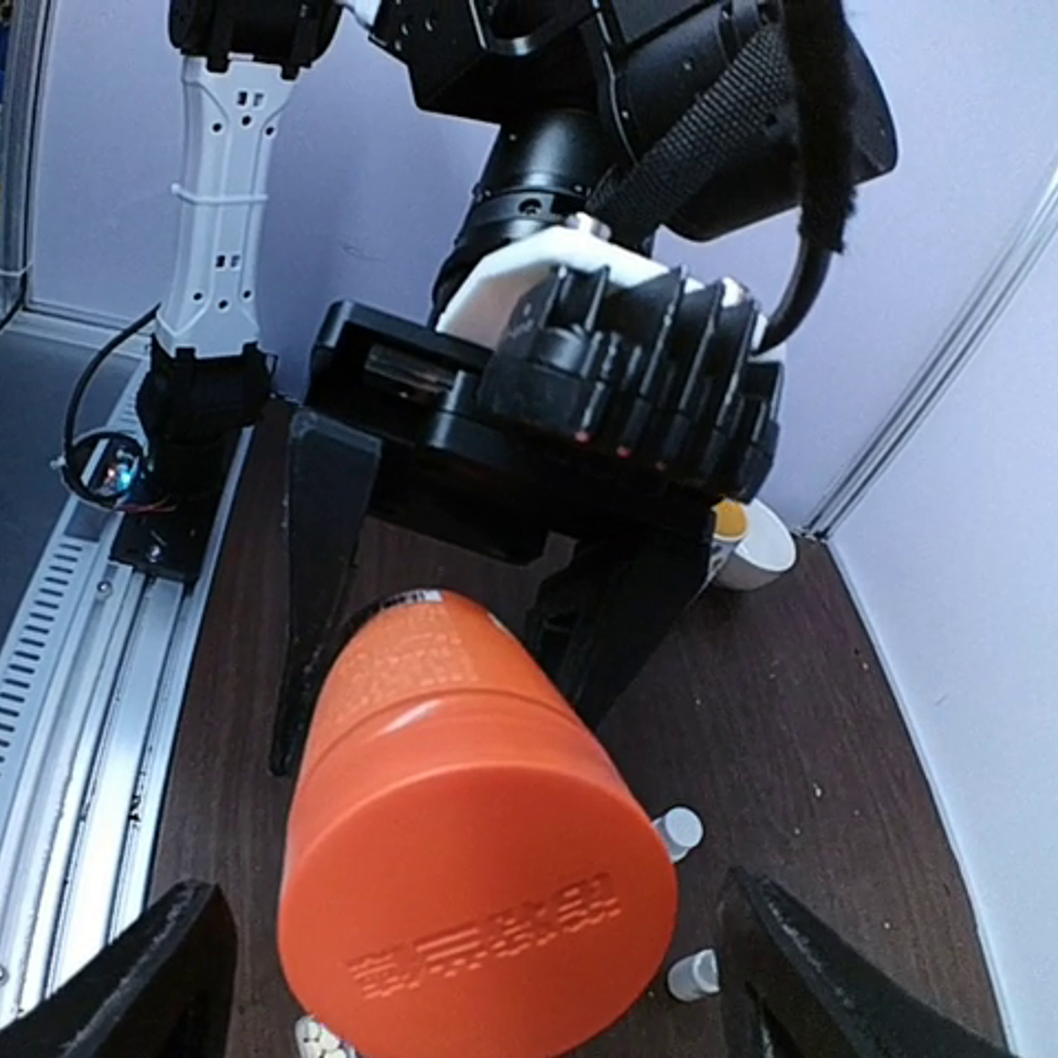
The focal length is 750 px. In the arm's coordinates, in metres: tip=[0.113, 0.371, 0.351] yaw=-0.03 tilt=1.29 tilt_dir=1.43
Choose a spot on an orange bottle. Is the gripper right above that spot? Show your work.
Orange bottle: at (479, 887)
Where the gripper would land: (475, 923)
Gap right in the image ≈ -0.006 m
Gap up in the image ≈ -0.001 m
Image right, in the arm's axes = (cos(yaw), sin(yaw)) = (cos(-0.03), sin(-0.03)) = (1.000, -0.030)
Image up, in the arm's axes = (-sin(yaw), cos(yaw)) = (0.030, 1.000)
Move = gap right × image right + gap up × image up = -0.006 × (1.000, -0.030) + (-0.001) × (0.030, 1.000) = (-0.006, -0.001) m
Target = tip + move = (0.113, 0.371) + (-0.006, -0.001) = (0.107, 0.370) m
Distance to move = √((-0.006)² + (-0.001)²) = 0.006 m
Lined up (within 0.02 m)? 0.006 < 0.02, so yes
